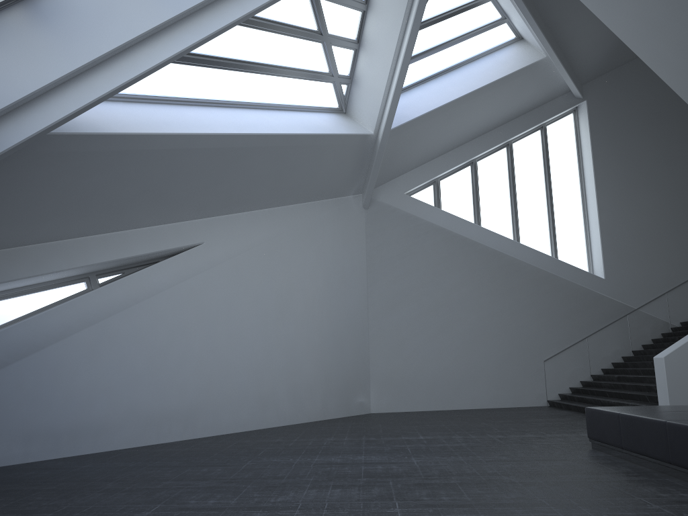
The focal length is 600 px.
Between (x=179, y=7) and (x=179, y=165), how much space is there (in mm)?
2907

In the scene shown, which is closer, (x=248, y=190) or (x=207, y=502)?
(x=207, y=502)

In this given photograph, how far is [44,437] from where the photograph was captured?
845 cm

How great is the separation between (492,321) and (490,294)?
0.78 m

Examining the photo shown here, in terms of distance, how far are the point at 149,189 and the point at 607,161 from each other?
14.9m

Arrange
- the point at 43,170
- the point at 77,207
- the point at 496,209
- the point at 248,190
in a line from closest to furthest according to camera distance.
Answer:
the point at 43,170 < the point at 77,207 < the point at 248,190 < the point at 496,209

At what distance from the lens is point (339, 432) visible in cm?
1125

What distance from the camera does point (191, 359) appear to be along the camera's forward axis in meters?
10.9

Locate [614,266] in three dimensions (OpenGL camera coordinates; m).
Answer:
(8.36, -0.26, -18.42)

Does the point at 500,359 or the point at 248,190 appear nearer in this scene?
the point at 248,190

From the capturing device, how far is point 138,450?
9268 mm

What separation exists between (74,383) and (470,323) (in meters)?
11.1

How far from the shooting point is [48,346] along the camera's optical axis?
8.67 meters

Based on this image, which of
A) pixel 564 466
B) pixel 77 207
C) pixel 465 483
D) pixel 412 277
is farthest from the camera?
pixel 412 277

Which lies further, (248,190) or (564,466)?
(248,190)

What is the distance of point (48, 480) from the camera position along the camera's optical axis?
6.85 m

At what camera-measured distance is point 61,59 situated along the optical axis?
24.5 ft

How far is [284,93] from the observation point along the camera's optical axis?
13090 millimetres

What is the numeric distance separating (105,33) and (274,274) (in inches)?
256

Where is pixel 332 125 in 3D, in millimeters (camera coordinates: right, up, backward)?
(-276, 3096, -13970)

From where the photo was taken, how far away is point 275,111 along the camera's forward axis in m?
13.0

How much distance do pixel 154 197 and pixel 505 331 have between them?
10906mm

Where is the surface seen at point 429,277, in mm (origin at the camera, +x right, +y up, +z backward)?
(2425, -561, -16864)
